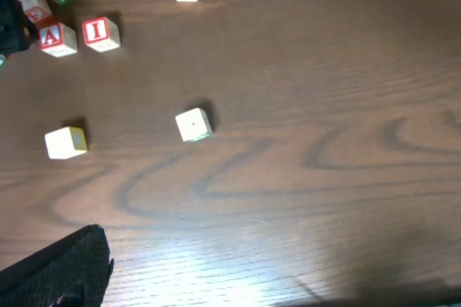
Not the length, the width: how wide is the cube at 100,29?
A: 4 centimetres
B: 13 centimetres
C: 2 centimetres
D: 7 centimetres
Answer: A
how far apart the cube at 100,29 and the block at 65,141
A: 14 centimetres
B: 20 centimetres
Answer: A
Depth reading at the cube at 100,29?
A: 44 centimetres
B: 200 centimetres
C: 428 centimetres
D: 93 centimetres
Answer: A
